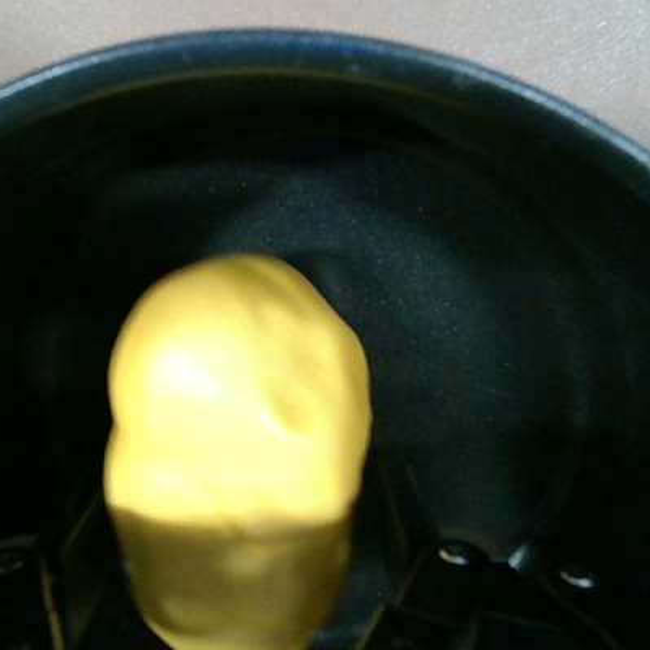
Fingertips to the potato at (235, 447), what's the distance in millimeters? Leave out the unit. Answer: 55
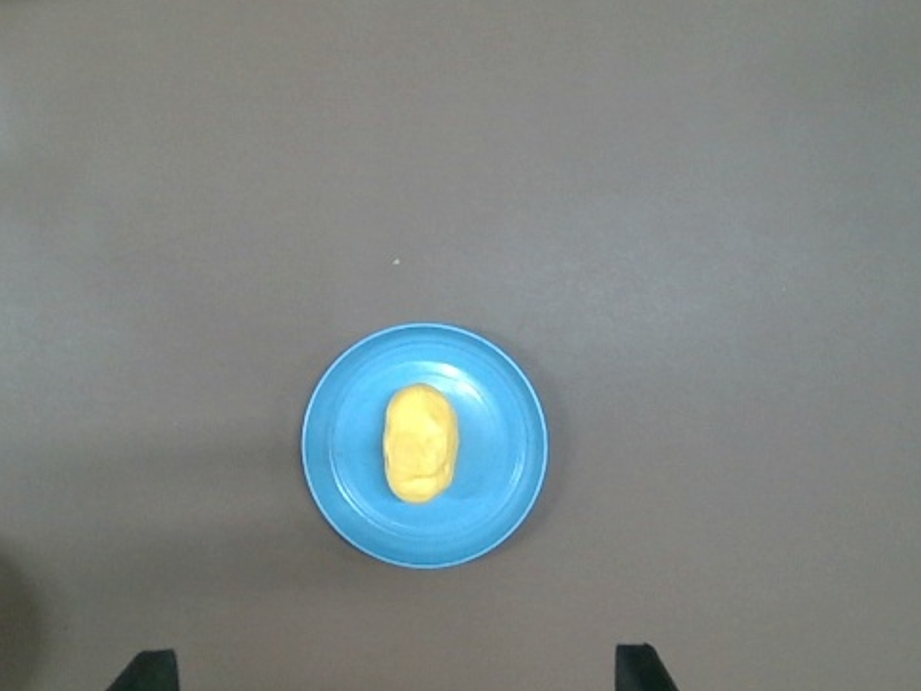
Fingertips to the plate at (504, 500), what's the distance in millimeters? Leave out the unit. Answer: 445
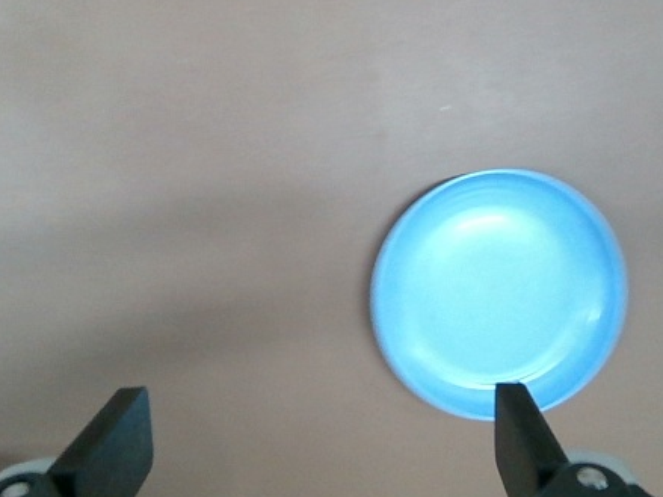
Fingertips to the light-blue plate at (500, 293), what's the distance in millimeters? Leave out the unit. Answer: 332
